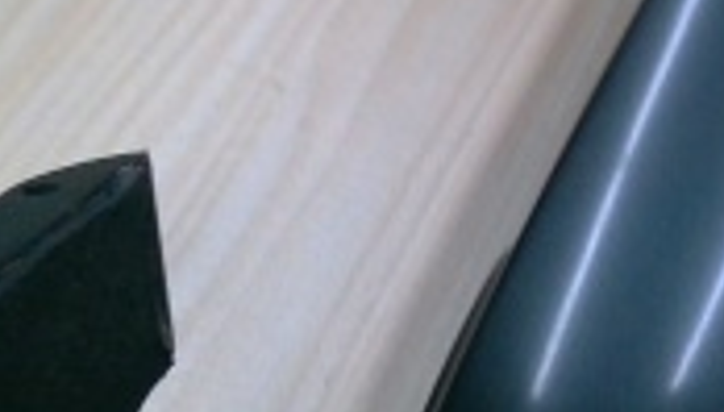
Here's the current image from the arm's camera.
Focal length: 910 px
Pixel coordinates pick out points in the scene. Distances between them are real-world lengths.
### Say how far pixel column 655, row 114 is from pixel column 118, row 139.
143 millimetres

### If I'm looking through this camera, how far away is pixel column 659, row 297?
113 millimetres

### How far is pixel column 655, row 114 from where the picture was taken?
120 millimetres

### What's the camera depth reading for pixel column 201, row 293?
205 millimetres

